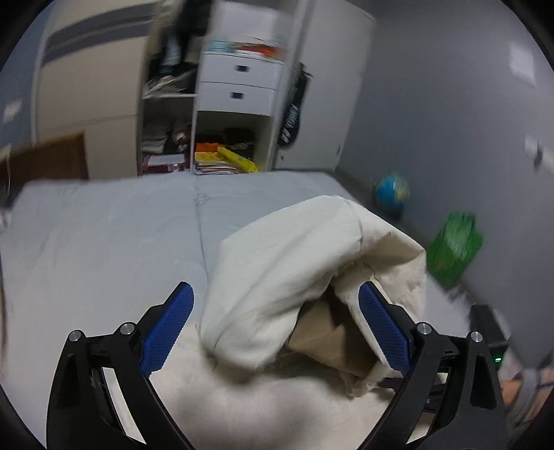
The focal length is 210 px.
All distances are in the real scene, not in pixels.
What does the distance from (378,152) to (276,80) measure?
45.72 inches

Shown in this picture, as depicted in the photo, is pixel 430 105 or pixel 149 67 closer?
pixel 149 67

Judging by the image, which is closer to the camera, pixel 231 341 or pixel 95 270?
pixel 231 341

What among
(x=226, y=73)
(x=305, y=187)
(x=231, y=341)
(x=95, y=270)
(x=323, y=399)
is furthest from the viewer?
(x=226, y=73)

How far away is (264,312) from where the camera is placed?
0.571ft

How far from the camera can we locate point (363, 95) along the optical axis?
177.2 cm

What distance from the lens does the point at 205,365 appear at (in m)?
0.223

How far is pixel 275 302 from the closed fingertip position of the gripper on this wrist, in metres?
0.054

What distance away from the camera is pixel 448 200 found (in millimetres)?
1185

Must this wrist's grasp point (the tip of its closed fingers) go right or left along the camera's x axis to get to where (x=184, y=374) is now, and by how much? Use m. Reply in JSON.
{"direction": "left", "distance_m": 0.118}

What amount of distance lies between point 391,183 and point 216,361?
1462 millimetres

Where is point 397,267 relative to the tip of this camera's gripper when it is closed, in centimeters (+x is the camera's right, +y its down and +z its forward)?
(12.4, 0.7, 6.2)

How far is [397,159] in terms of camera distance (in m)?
1.576

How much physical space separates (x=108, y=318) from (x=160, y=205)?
36.6 centimetres

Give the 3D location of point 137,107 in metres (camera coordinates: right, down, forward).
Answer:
(-0.809, -0.691, 0.897)

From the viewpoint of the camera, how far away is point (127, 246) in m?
0.396

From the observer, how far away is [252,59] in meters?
1.022

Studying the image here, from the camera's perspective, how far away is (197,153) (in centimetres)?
142.1

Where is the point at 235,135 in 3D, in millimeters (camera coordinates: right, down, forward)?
(-353, -773, 1659)

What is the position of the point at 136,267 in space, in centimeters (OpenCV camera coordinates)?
(-28.6, 8.3, 35.9)

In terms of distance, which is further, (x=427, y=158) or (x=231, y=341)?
(x=427, y=158)

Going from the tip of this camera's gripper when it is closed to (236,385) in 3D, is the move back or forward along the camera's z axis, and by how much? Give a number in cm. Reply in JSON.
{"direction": "forward", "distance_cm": 8.3}

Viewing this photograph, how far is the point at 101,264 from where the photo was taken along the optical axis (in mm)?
333

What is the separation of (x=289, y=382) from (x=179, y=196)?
0.572 metres

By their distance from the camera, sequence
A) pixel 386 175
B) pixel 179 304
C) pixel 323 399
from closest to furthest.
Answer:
pixel 179 304 → pixel 323 399 → pixel 386 175

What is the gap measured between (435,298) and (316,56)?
1.978m

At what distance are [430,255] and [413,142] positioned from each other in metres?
0.936
